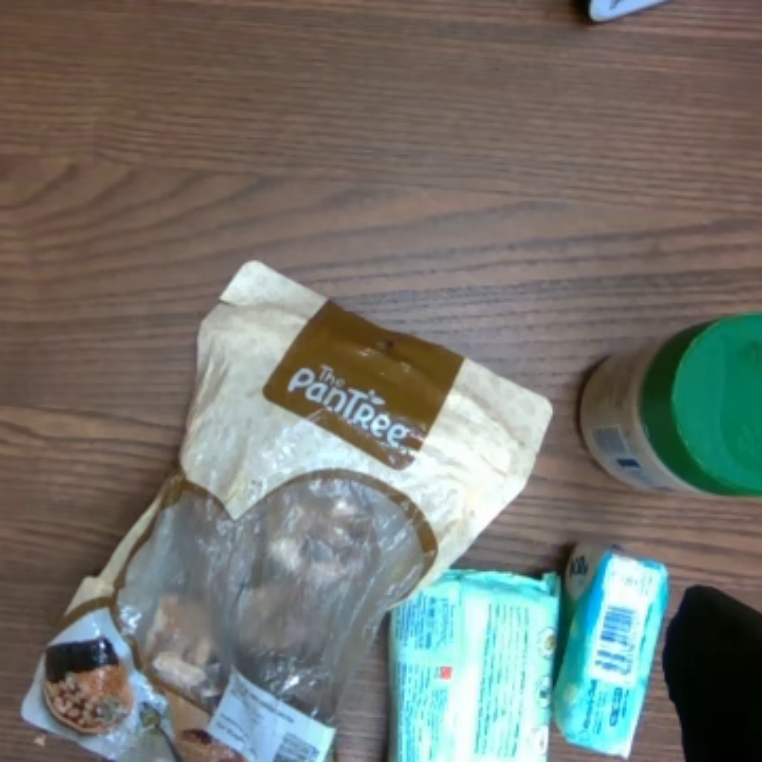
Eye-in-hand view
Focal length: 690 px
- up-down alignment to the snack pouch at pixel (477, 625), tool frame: down: 146 millimetres
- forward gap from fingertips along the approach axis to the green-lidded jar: 141 millimetres
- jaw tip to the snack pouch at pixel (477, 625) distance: 218 millimetres
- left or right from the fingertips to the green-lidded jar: right
